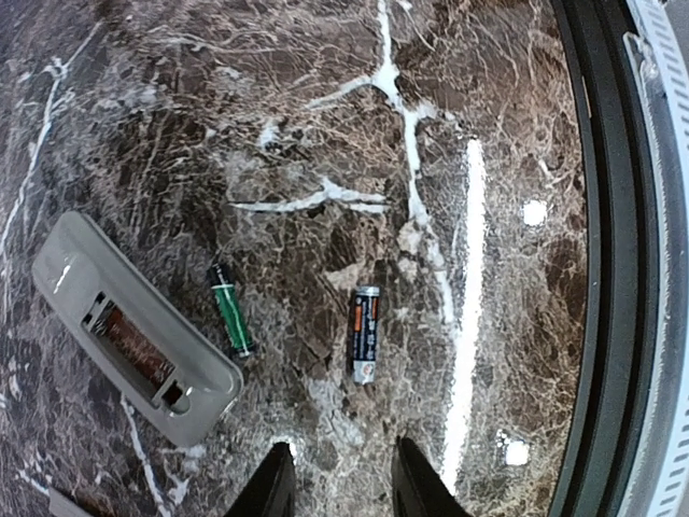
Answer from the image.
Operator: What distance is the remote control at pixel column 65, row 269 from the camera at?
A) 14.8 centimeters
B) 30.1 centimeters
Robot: A)
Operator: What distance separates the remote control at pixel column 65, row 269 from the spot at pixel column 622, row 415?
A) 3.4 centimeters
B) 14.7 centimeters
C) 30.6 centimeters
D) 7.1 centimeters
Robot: C)
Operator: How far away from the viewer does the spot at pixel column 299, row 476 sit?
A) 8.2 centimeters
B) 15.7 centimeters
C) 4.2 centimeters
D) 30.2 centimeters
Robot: B)
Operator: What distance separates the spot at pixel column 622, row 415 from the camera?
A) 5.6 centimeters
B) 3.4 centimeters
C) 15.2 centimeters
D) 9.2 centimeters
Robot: C)
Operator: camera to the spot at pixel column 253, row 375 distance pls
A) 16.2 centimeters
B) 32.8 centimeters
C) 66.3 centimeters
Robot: A)
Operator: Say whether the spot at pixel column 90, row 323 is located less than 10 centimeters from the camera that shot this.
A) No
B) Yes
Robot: A)
